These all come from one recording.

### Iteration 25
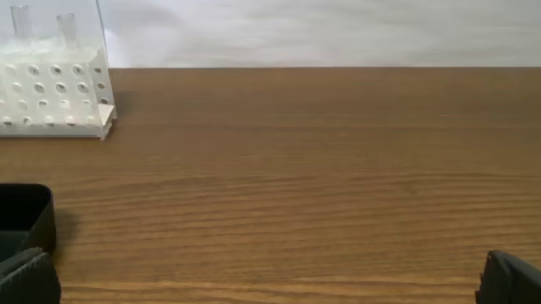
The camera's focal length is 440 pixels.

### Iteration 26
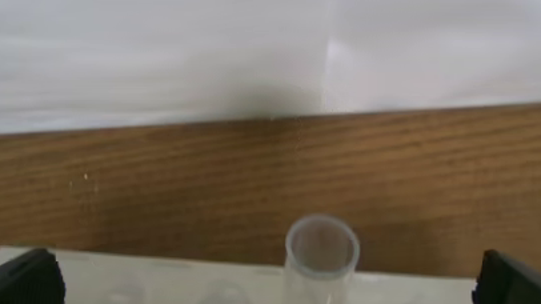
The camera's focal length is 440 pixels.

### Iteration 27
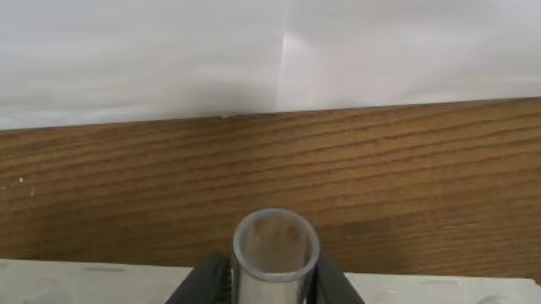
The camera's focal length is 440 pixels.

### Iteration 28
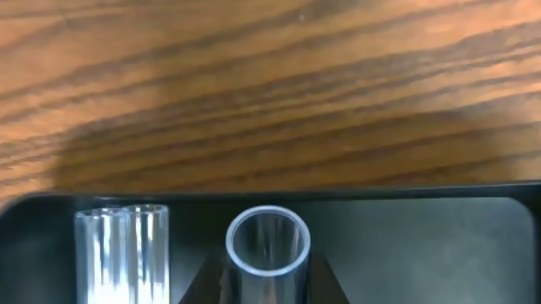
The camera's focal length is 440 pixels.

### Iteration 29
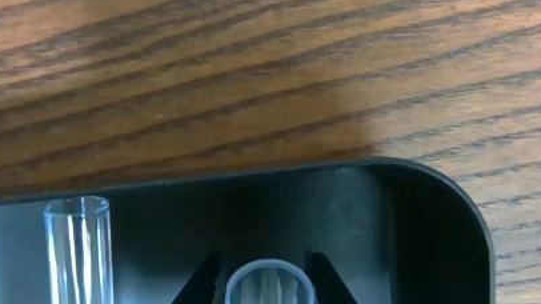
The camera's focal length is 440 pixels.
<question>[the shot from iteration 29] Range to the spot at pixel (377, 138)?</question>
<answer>The spot at pixel (377, 138) sits about 12.6 cm away.</answer>
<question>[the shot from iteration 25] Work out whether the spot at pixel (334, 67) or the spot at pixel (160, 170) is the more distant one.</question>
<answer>The more distant is the spot at pixel (334, 67).</answer>
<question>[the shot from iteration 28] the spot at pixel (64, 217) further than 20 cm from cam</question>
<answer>No.</answer>
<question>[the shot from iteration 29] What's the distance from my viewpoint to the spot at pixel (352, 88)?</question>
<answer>12.5 cm, roughly.</answer>
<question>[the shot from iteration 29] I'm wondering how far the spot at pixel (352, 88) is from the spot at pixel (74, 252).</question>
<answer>9.7 cm</answer>
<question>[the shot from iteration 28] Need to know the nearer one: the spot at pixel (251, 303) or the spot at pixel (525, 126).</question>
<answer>The spot at pixel (251, 303) sits closer.</answer>
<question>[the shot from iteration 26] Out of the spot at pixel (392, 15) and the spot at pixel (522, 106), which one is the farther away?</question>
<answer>The spot at pixel (522, 106).</answer>
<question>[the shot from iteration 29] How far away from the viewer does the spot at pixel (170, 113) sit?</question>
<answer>It's 12.7 cm away.</answer>
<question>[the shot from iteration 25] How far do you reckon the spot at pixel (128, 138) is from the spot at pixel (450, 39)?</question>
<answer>Roughly 45.6 cm.</answer>
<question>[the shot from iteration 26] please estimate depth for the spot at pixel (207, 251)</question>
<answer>23.9 cm from the camera.</answer>
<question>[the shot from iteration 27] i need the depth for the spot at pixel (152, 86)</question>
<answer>I'd say 25.2 cm.</answer>
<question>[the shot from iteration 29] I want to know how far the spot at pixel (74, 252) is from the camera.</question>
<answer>Approximately 13.3 cm.</answer>
